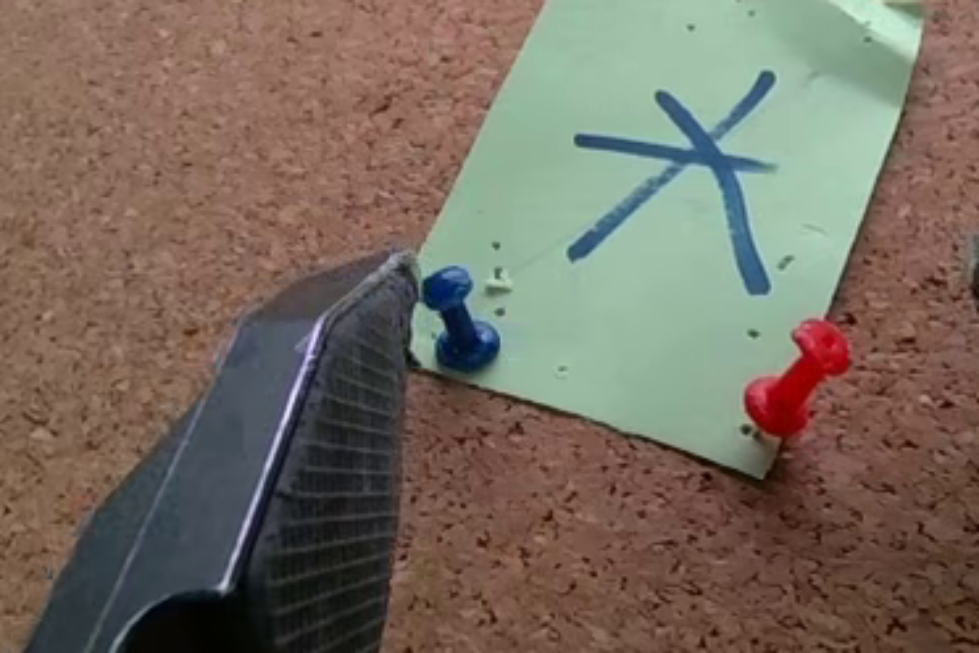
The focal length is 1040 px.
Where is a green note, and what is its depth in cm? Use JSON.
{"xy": [688, 196], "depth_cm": 13.3}
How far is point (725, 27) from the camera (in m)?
0.15
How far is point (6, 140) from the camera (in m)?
0.17
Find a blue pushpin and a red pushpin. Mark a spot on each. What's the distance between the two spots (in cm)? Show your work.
Blue pushpin: at (456, 322), depth ~ 12.1 cm
Red pushpin: at (790, 383), depth ~ 10.4 cm
Offset across the image ~ 3.6 cm
Depth offset = 12.1 - 10.4 = 1.7 cm
Total distance = sqrt(offset across the image**2 + depth offset**2) = sqrt(3.6**2 + 1.7**2) = 4.0 cm
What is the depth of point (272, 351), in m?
0.08
